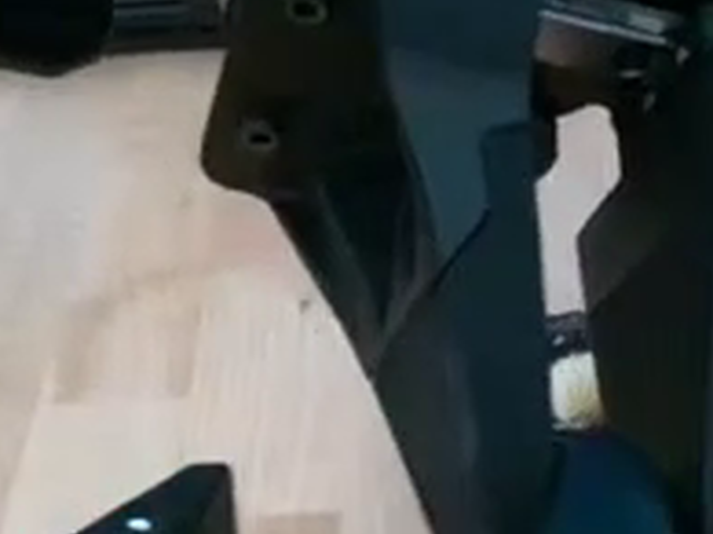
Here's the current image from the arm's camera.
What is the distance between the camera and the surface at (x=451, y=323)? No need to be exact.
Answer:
12 cm.
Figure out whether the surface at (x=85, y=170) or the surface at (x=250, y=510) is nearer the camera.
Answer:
The surface at (x=250, y=510).
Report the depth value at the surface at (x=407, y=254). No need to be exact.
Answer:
13 cm.
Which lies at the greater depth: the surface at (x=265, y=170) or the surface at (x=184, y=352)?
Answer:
The surface at (x=184, y=352).
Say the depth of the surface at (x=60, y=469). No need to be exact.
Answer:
35 cm.
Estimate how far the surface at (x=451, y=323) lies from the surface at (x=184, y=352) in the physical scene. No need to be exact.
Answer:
28 cm.
